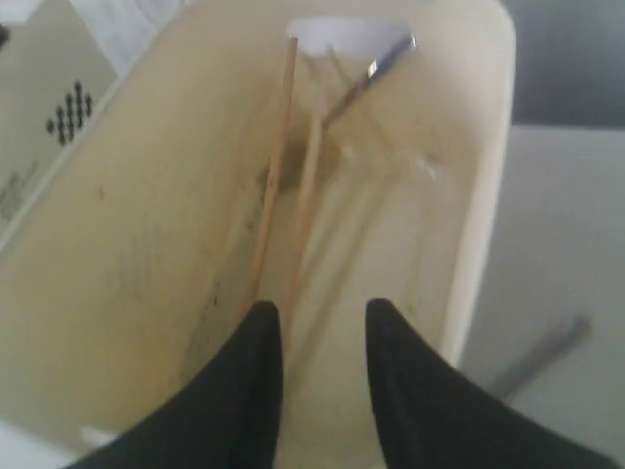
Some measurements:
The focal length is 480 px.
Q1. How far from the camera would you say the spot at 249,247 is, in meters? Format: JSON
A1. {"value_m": 0.327}

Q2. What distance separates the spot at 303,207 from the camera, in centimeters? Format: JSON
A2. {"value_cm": 34.0}

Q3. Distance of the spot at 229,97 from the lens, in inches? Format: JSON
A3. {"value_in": 12.5}

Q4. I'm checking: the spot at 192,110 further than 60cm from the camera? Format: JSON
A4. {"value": false}

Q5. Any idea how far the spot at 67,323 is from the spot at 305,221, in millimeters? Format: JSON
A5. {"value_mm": 160}

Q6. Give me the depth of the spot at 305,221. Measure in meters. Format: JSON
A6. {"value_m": 0.334}

